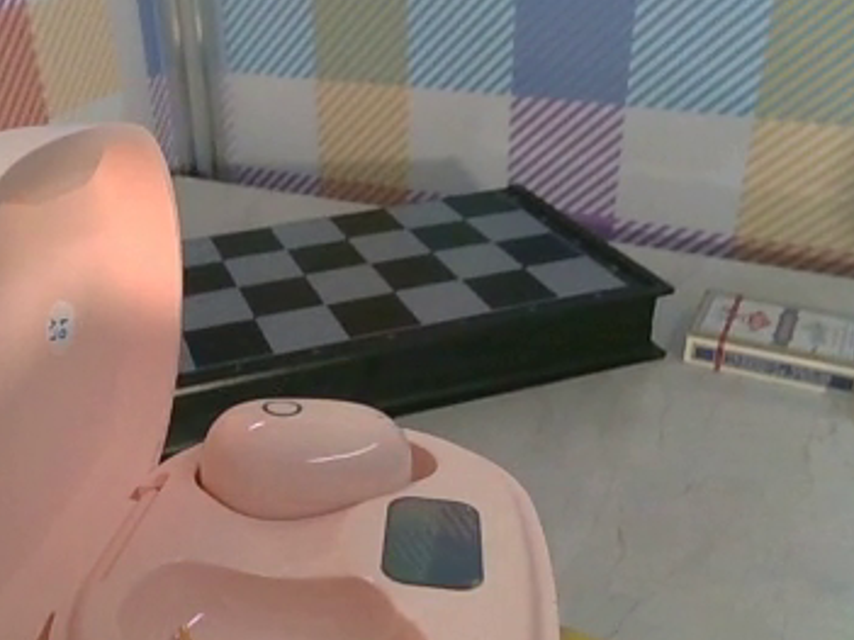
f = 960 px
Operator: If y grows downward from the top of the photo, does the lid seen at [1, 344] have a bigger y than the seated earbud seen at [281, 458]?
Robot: No.
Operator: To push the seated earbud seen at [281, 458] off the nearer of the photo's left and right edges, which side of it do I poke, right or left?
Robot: Right.
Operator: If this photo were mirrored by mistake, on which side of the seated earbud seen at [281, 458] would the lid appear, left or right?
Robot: Right.
